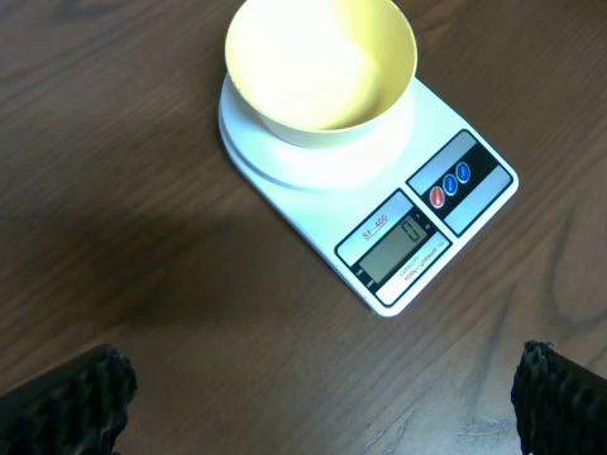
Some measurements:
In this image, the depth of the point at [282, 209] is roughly 288 mm.
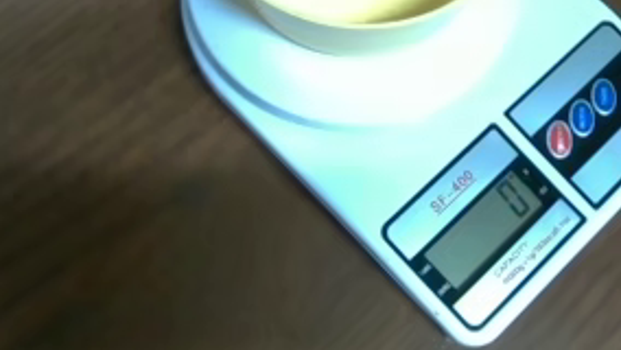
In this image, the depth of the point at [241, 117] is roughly 302 mm.
